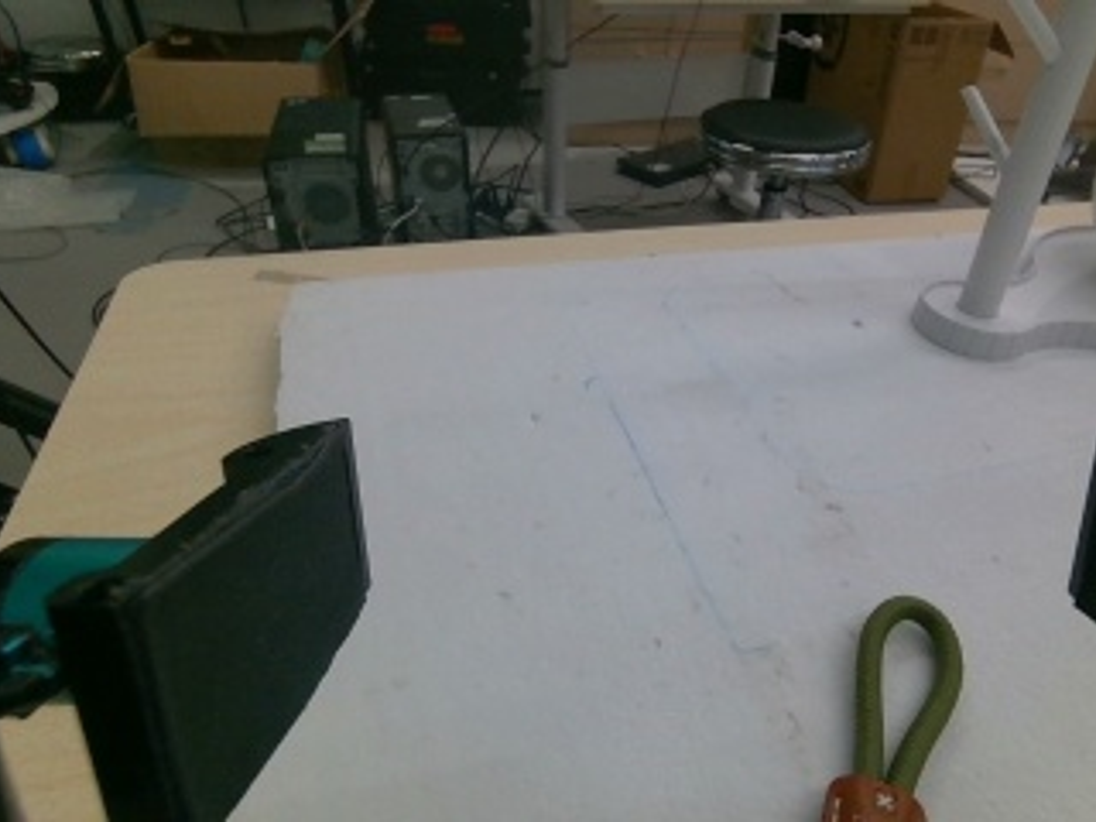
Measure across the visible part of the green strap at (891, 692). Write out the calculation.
Real span ~ 2.7 cm
Edges: (856, 691), (955, 695)
Span in pixels = sqrt((955 - 856)**2 + (695 - 691)**2) = 99 px
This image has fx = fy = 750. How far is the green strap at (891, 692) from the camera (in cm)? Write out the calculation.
Distance = focal length * real span / span in pixels = 750 * 2.7 / 99 = 20.5 cm
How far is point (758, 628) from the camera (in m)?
0.225
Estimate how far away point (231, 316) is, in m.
0.377
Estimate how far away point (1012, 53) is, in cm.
240.4
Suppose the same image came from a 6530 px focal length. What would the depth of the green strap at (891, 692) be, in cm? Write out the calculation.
Distance = focal length * real span / span in pixels = 6530 * 2.7 / 99 = 178.1 cm
